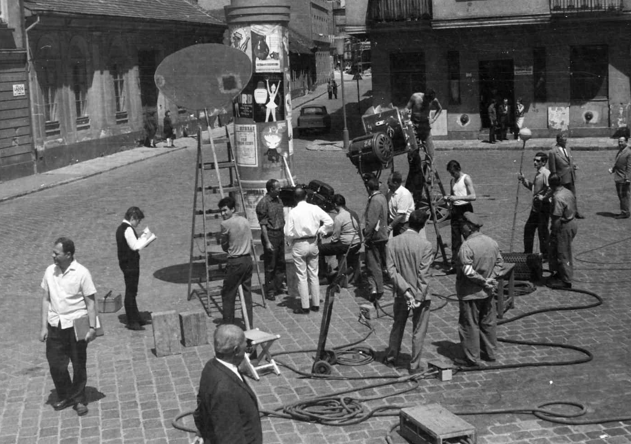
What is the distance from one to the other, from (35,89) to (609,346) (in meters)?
23.5

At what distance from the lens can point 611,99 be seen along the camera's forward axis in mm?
33437

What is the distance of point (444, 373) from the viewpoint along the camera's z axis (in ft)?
31.3

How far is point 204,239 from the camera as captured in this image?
13179mm

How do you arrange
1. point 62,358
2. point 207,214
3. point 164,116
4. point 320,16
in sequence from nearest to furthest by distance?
point 62,358 < point 207,214 < point 164,116 < point 320,16

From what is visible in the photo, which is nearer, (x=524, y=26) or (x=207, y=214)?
(x=207, y=214)

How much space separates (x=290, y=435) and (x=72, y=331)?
2.48 meters

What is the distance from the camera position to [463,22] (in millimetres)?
33957

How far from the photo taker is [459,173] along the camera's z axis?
1398 cm

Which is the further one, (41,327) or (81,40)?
(81,40)

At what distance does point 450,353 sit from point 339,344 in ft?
4.52

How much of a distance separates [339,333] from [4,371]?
4.14 meters

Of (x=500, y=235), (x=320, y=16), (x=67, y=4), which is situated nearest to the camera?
(x=500, y=235)

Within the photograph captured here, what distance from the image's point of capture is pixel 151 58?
127ft

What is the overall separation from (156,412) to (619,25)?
29028mm

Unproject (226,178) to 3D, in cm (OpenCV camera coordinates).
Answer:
(-250, -124, 2469)

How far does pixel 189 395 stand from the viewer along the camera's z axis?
9.33m

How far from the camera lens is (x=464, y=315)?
32.8 feet

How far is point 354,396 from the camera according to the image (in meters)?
9.22

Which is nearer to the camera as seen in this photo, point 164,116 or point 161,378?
point 161,378

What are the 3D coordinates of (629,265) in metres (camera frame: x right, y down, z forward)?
(5.14, 0.70, 14.46)

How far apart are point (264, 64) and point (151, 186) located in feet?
35.3

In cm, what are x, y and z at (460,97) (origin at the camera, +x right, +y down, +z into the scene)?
(586, -500, 3540)
